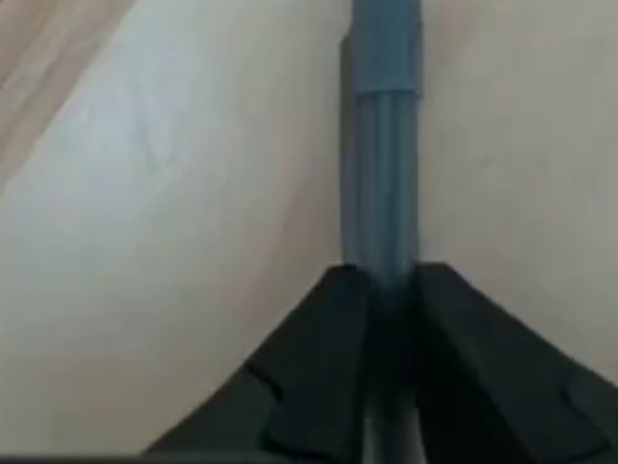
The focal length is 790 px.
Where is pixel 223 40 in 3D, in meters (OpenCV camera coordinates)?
(-0.011, -0.025, 0.100)

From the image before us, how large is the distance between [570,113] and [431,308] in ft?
0.102

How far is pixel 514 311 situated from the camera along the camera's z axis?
98mm

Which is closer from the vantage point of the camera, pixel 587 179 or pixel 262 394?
pixel 262 394

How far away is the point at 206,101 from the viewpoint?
10.0 cm

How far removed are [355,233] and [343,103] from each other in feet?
0.054

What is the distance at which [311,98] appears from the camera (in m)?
0.100

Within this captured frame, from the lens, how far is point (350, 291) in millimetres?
95

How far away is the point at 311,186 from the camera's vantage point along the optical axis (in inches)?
3.91

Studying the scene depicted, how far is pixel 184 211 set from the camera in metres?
0.100

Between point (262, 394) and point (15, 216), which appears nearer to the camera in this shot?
point (262, 394)

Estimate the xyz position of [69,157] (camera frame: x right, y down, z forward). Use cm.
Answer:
(-3.1, -1.0, 10.2)

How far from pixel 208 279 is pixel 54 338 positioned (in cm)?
2.1

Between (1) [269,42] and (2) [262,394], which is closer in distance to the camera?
(2) [262,394]

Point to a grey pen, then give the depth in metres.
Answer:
(379,42), 0.096 metres

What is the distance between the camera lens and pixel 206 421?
6.6cm

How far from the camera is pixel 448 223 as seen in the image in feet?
0.322
